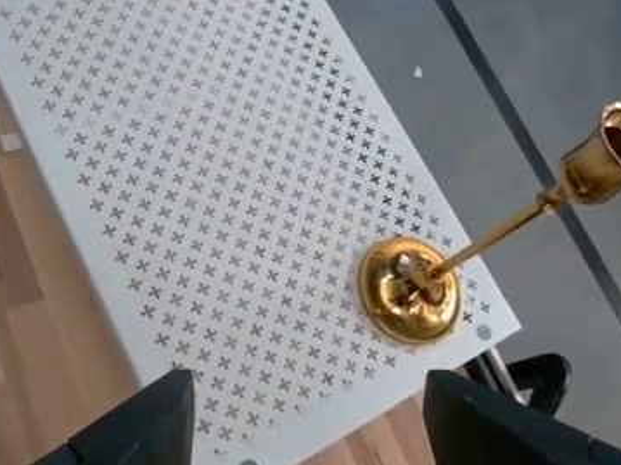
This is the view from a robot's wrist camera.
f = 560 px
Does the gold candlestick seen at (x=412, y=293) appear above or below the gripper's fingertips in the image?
above
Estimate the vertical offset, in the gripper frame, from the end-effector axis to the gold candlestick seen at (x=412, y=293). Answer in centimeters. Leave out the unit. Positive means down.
5.7
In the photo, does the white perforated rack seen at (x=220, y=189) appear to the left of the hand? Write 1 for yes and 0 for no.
1
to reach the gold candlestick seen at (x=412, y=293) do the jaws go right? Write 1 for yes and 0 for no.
1
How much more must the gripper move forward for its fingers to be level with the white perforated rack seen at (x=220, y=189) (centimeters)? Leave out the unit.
22.7
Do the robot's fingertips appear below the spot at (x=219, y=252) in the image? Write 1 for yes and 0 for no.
1
